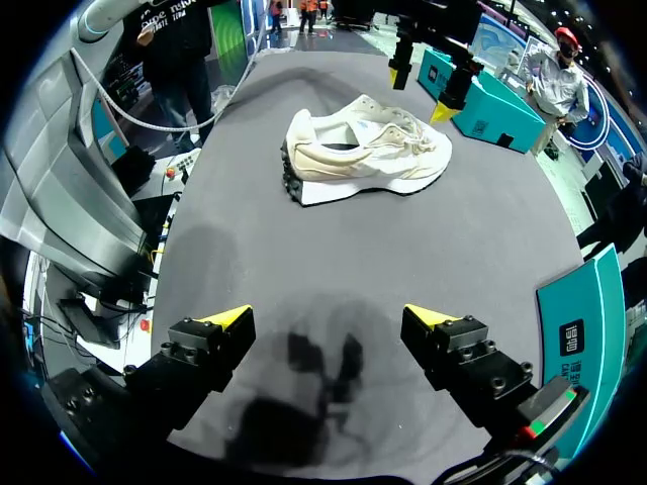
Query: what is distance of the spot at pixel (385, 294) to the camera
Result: 24.1 cm
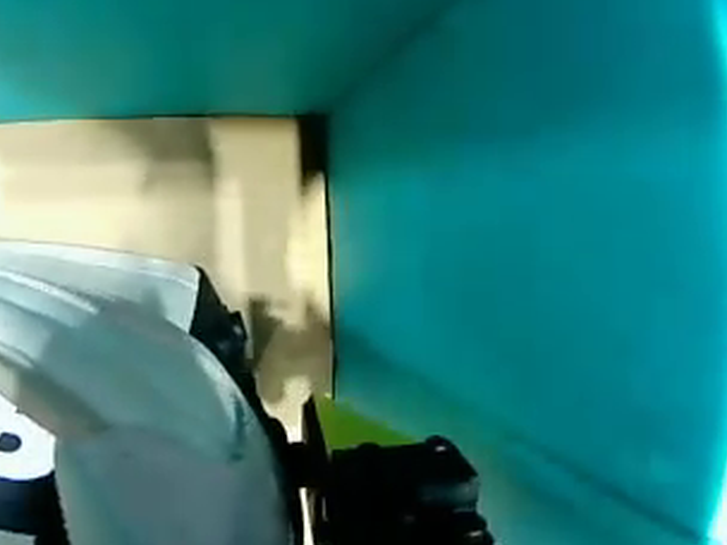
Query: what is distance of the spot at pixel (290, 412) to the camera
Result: 16.4 cm
